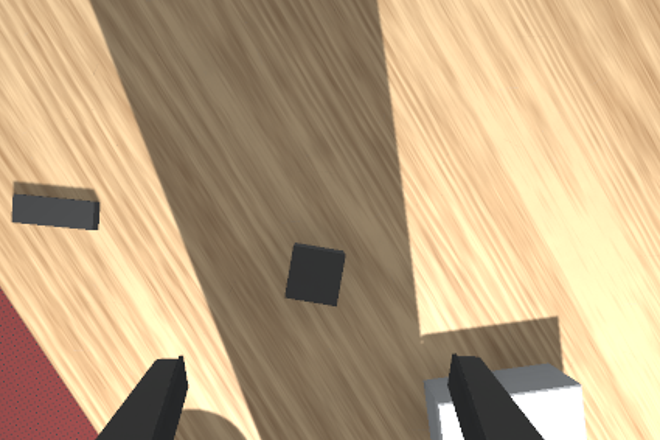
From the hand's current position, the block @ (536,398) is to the right.
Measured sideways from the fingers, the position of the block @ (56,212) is 7.8 in left.
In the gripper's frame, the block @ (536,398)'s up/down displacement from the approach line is 7.3 in down.
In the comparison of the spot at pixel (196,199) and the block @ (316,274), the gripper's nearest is the block @ (316,274).
